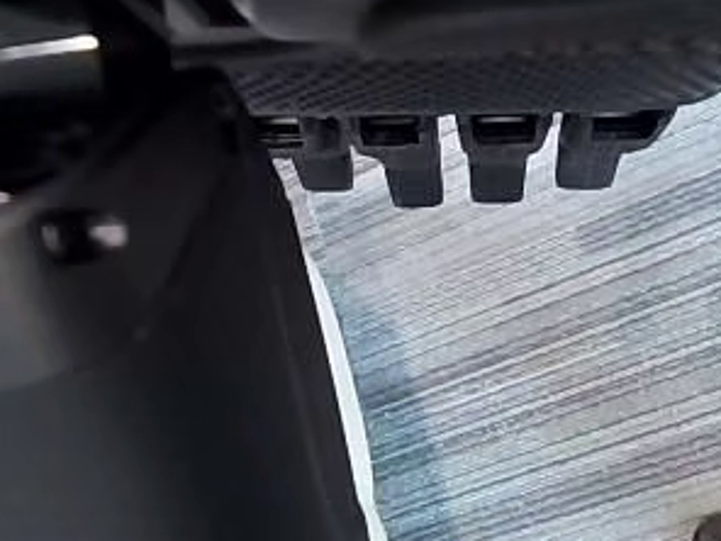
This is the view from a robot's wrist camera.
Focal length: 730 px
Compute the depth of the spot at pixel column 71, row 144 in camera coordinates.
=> The depth is 50 mm.
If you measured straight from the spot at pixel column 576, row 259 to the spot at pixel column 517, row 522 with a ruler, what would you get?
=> The distance is about 220 mm.
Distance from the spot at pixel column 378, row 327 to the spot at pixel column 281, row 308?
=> It comes to 601 mm.
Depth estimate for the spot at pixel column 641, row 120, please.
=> I'd say 97 mm.
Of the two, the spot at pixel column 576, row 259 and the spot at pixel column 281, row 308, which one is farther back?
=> The farther one is the spot at pixel column 576, row 259.
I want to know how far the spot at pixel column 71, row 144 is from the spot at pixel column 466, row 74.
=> Estimated: 36 mm.
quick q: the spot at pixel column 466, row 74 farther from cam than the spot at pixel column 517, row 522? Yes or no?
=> no
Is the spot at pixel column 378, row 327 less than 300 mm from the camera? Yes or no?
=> no
